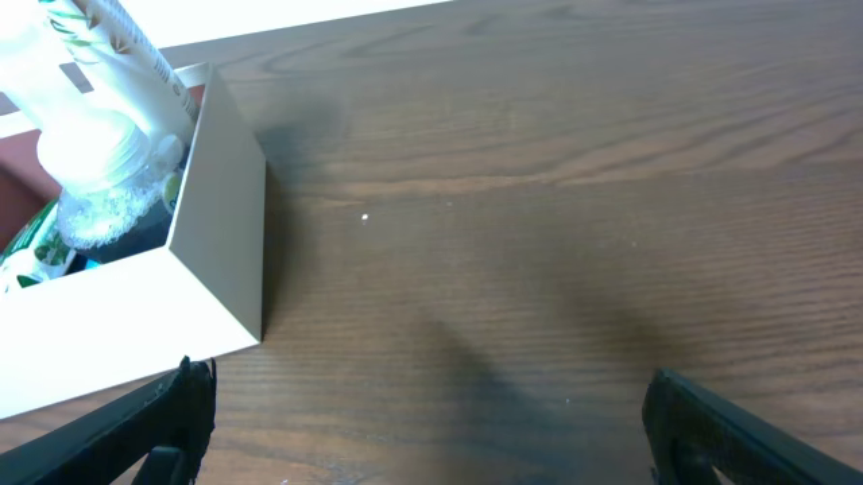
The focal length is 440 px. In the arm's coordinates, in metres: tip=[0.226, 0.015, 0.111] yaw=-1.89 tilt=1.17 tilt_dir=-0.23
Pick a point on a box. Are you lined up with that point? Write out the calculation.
Box: pixel (142, 321)
Going straight down, the gripper lands: below the image
Error right in the image ≈ -0.163 m
Error up in the image ≈ 0.078 m
Image right, in the arm's axes = (cos(yaw), sin(yaw)) = (cos(-1.89), sin(-1.89)) = (-0.314, -0.949)
Image up, in the arm's axes = (-sin(yaw), cos(yaw)) = (0.949, -0.314)
Move = error right · image right + error up · image up = -0.163 · (-0.314, -0.949) + 0.078 · (0.949, -0.314) = (0.125, 0.130) m
New position = tip + move = (0.226, 0.015) + (0.125, 0.130) = (0.351, 0.145) m
Length of the move = √(0.125² + 0.130²) = 0.180 m
Lined up (within 0.02 m)? 0.180 ≥ 0.02, so no
